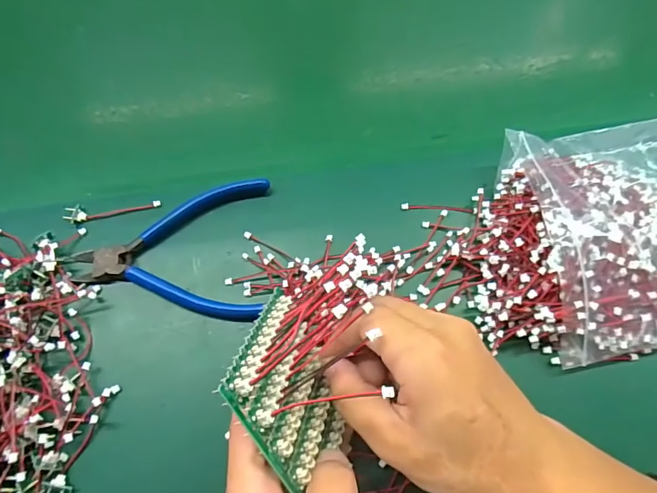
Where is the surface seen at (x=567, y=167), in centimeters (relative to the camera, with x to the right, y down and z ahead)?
(17.2, -5.7, 32.4)

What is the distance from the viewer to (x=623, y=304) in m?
0.284

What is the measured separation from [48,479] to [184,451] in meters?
0.074

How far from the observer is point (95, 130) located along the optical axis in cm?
128.8

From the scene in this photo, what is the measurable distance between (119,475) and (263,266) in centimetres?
15.4

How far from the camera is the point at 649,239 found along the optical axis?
0.291 metres

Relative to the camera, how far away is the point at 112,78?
3.906ft

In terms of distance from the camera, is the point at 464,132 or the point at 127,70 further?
the point at 127,70

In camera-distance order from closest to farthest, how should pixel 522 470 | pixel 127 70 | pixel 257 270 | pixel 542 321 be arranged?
pixel 522 470
pixel 542 321
pixel 257 270
pixel 127 70

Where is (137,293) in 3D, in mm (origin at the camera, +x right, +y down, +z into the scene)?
(-135, 33, 318)

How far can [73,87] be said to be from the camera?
1.147 m

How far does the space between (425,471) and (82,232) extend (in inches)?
10.92

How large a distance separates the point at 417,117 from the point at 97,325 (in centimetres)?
92.9

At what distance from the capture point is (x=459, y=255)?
1.025 feet

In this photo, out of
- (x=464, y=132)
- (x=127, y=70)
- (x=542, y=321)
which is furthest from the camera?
(x=127, y=70)

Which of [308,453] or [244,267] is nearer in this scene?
[308,453]

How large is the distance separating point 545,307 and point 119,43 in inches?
48.61

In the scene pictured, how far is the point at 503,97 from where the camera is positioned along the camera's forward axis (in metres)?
0.988

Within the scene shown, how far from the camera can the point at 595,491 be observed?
0.645 ft

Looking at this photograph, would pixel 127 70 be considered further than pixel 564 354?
Yes

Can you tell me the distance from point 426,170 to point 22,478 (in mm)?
961

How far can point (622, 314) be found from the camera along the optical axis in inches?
11.05

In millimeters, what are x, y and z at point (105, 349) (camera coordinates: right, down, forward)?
(-149, 69, 301)
